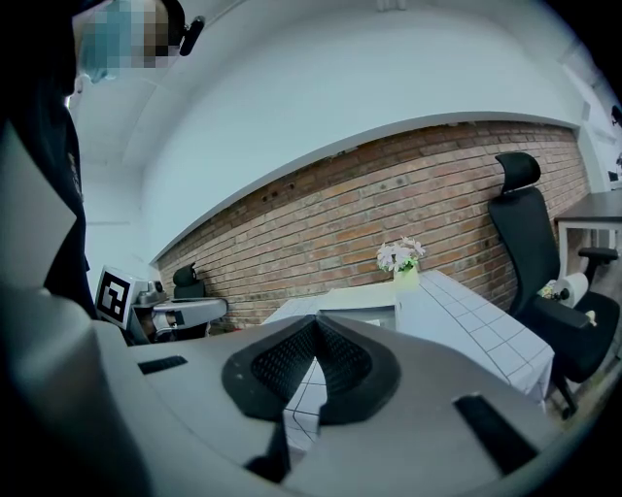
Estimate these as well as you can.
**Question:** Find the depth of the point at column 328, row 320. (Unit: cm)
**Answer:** Somewhere near 10.1 cm.

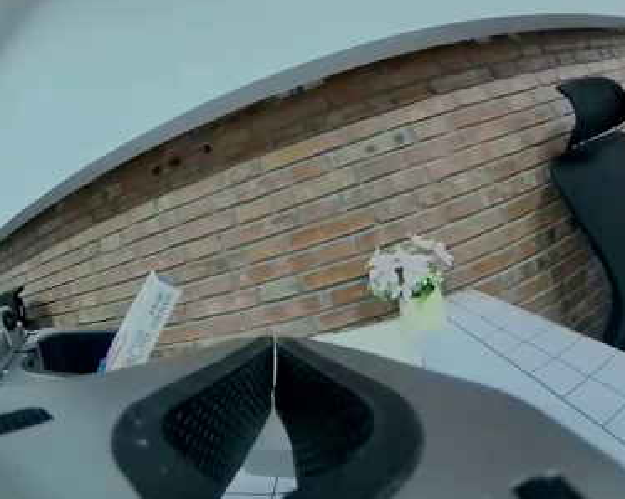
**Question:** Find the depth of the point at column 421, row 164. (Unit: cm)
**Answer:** Somewhere near 66.4 cm.

